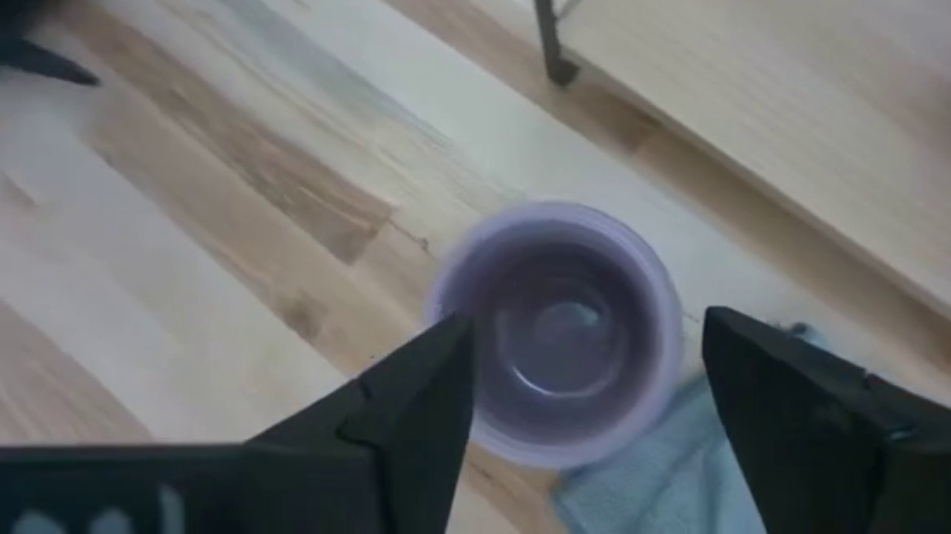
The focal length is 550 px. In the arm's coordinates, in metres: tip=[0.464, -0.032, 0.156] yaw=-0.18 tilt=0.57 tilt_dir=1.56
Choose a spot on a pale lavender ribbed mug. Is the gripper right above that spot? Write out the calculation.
Pale lavender ribbed mug: at (560, 392)
Where the gripper would land: (596, 337)
Error right in the image ≈ -0.017 m
Error up in the image ≈ -0.025 m
Image right, in the arm's axes = (cos(yaw), sin(yaw)) = (cos(-0.18), sin(-0.18)) = (0.984, -0.179)
Image up, in the arm's axes = (-sin(yaw), cos(yaw)) = (0.179, 0.984)
Move = error right · image right + error up · image up = -0.017 · (0.984, -0.179) + (-0.025) · (0.179, 0.984) = (-0.021, -0.022) m
Goal = tip + move = (0.464, -0.032) + (-0.021, -0.022) = (0.443, -0.054) m
Length of the move = √((-0.021)² + (-0.022)²) = 0.030 m
Lined up (within 0.02 m)? 0.030 ≥ 0.02, so no
